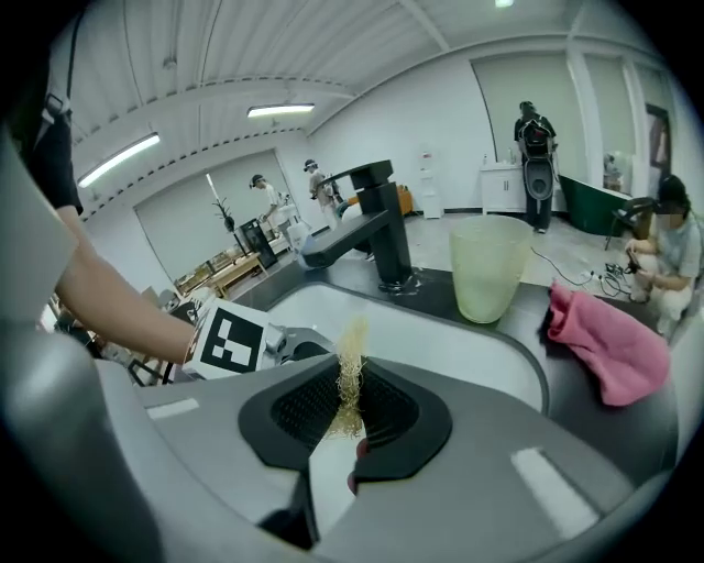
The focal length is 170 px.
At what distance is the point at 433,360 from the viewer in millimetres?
149

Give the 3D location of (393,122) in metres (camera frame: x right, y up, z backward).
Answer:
(0.738, 2.856, -2.410)

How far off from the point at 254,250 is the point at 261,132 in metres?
2.781

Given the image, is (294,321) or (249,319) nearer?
(249,319)

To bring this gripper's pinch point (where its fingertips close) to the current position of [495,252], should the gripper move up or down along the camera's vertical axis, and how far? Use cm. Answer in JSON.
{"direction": "up", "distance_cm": 7.2}

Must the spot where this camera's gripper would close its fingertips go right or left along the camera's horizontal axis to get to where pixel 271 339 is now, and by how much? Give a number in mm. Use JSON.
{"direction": "left", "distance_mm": 82}

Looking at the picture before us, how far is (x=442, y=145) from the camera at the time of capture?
218.4 centimetres

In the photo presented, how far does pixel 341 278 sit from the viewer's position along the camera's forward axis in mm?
347

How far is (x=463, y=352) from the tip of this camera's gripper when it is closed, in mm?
123

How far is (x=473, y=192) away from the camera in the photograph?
231.0 cm

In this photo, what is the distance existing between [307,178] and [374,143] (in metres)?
2.037

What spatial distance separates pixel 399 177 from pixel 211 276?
4428mm

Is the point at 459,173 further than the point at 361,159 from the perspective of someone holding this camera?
No

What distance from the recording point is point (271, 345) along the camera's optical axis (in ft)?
0.521

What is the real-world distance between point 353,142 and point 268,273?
3339mm

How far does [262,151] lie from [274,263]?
275.5 centimetres

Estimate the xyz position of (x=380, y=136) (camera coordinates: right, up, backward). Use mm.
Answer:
(524, 2759, -2725)

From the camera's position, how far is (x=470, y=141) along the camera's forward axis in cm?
187.9

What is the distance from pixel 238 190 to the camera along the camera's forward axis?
311.2 cm

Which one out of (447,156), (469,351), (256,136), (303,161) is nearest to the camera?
(469,351)

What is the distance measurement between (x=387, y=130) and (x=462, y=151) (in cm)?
145.0

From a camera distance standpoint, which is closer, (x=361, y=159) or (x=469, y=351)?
(x=469, y=351)

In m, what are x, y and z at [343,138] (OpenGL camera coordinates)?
(-0.225, 3.156, -3.175)

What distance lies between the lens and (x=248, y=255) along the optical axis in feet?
10.296

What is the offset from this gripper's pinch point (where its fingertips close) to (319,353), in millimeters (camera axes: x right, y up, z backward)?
(-43, -61, -122)

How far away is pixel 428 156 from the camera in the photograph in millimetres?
2299

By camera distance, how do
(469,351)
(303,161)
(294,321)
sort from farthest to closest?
(303,161) > (294,321) > (469,351)
